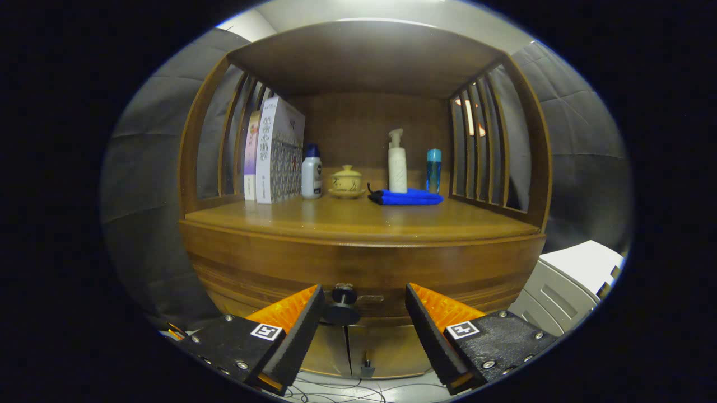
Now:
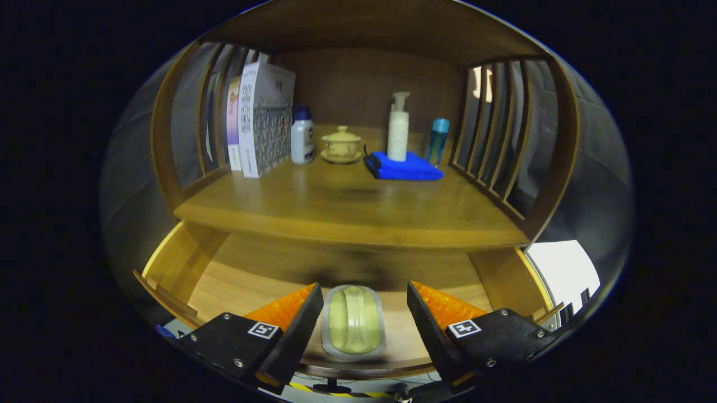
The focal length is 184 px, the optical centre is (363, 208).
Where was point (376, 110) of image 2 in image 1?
[377, 154]
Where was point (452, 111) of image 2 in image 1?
[444, 145]
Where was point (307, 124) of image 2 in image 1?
[316, 161]
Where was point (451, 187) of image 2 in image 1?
[452, 207]
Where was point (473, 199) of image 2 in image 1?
[474, 212]
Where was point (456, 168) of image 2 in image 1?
[456, 197]
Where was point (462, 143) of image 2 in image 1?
[457, 173]
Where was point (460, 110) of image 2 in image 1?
[450, 143]
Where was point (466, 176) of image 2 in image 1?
[466, 199]
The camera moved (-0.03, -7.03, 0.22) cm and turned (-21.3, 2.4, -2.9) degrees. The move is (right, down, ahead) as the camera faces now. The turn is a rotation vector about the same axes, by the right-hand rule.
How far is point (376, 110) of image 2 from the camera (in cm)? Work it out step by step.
In image 1: (377, 154)
Lens distortion: too large to triangulate
Depth ≈ 39.6 cm
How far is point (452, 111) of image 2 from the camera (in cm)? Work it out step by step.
In image 1: (444, 145)
Lens distortion: too large to triangulate
Depth ≈ 38.2 cm
